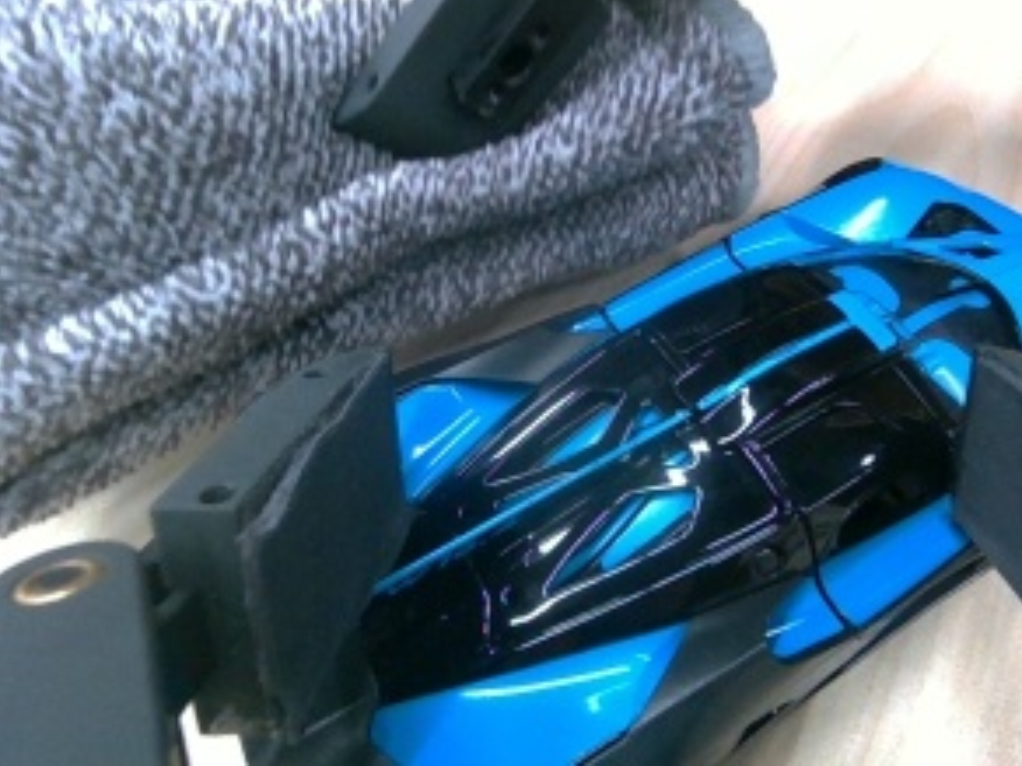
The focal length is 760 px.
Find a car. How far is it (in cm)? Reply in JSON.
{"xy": [673, 456], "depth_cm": 9.4}
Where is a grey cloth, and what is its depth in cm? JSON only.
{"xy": [138, 239], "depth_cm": 9.9}
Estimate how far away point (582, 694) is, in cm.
8.3
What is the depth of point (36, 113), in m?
0.090
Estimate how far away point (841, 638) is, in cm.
9.0
